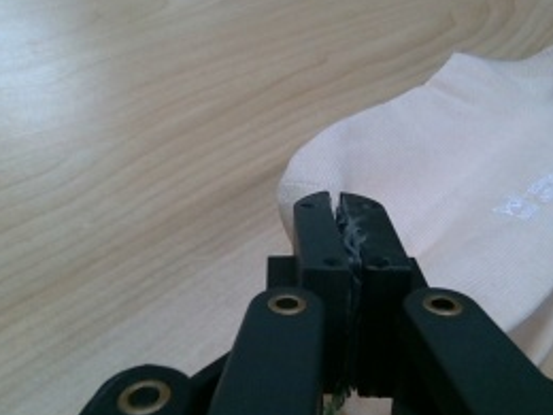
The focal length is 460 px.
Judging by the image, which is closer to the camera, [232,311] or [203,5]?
[232,311]

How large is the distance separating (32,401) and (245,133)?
0.139 m

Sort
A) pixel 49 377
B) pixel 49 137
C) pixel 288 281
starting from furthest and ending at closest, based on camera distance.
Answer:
1. pixel 49 137
2. pixel 49 377
3. pixel 288 281

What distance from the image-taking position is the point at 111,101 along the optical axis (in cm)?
21.8

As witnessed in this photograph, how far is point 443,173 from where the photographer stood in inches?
6.64

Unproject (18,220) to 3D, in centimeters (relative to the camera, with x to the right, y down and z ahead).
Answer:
(-9.4, 0.5, 16.8)

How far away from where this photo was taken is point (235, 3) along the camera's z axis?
0.296 meters

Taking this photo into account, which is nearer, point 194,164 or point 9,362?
point 9,362

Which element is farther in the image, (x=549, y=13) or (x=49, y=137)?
(x=549, y=13)

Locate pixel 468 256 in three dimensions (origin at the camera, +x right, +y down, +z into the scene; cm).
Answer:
(6.0, 1.5, 14.0)

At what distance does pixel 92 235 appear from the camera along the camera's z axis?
0.557 feet

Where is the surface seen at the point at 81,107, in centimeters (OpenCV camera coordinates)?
(-8.8, -4.5, 21.2)

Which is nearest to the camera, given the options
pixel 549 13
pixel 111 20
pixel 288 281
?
pixel 288 281

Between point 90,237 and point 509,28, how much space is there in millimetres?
336

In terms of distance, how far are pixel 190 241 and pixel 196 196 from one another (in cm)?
2.3

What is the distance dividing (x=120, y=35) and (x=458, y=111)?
18.0cm

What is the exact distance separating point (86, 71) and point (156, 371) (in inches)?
7.98

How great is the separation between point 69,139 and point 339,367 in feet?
0.539

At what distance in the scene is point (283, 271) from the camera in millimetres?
93

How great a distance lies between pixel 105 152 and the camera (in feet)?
0.646

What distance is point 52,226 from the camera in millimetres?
169

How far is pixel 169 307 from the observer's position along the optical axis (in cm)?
15.6

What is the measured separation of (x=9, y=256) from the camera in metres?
0.159
